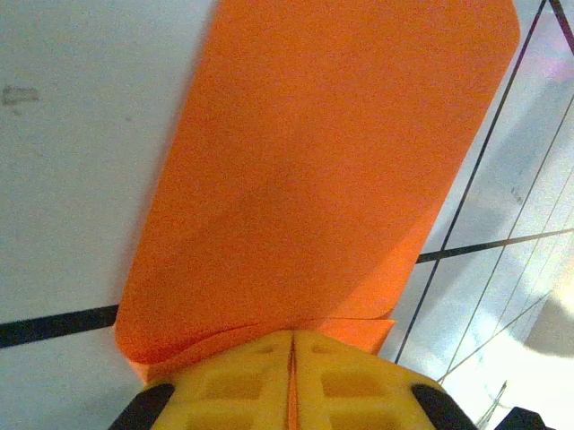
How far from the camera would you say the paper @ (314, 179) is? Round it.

7 centimetres

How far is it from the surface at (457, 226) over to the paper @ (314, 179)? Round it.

10 centimetres

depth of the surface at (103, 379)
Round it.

6 centimetres

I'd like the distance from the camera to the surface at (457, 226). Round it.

15 centimetres

